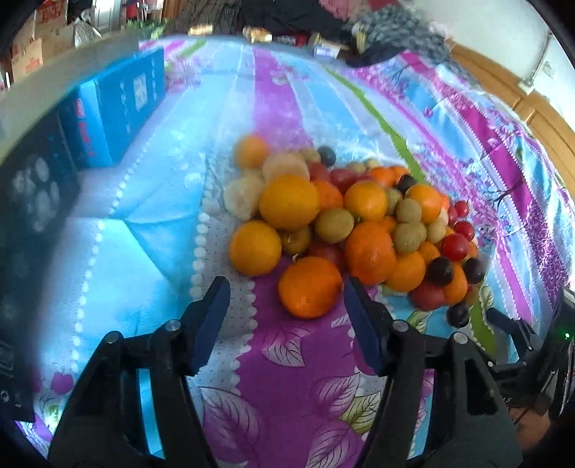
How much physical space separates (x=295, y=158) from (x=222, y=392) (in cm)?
16.0

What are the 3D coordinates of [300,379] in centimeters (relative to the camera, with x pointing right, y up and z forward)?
(1.0, -8.7, 10.6)

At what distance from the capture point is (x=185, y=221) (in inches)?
5.57

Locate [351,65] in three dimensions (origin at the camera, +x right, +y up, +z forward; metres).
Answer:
(0.312, 0.754, 0.782)

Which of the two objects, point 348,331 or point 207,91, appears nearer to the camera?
point 348,331

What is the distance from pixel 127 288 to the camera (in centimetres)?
10.3

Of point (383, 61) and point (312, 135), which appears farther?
point (383, 61)

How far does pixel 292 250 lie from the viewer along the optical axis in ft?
0.498

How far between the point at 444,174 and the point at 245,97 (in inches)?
15.71

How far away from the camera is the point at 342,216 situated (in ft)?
0.470

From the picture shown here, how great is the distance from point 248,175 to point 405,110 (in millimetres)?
678

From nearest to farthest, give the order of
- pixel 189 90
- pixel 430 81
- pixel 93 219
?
pixel 93 219
pixel 189 90
pixel 430 81

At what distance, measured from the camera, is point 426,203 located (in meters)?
0.165

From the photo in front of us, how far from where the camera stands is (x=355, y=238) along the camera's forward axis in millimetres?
142

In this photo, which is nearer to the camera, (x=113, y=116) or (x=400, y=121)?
(x=113, y=116)

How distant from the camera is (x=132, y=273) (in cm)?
10.8

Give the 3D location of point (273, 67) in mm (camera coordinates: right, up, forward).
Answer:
(-25, 393, 436)

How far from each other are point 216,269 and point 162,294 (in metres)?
0.038

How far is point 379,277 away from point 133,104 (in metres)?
0.267

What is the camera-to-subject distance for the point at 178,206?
0.146 m

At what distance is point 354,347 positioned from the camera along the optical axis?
0.126 meters

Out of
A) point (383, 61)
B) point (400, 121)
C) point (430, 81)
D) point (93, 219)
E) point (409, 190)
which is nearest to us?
point (93, 219)

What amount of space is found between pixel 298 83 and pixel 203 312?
46.8 centimetres
